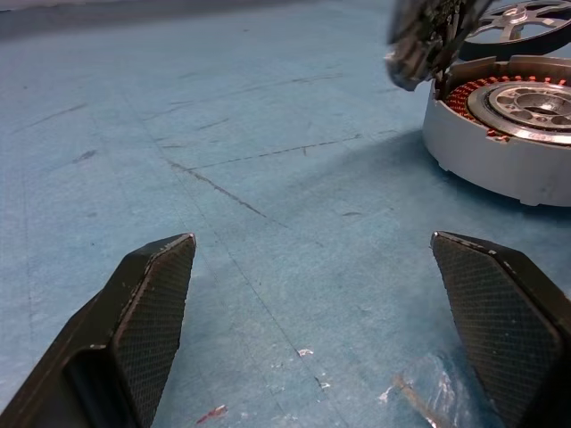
Give me the depth of the housing at (500, 134). Report lengths in mm.
Answer:
approx. 140 millimeters
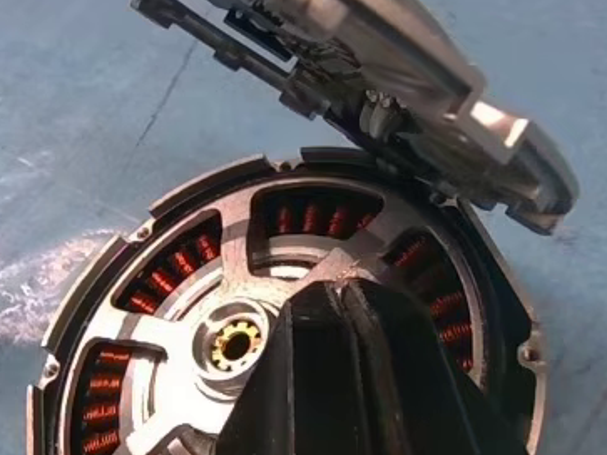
Give me the depth of the spoked rotor at (219, 333). Report lengths in mm.
Answer:
approx. 115 millimeters
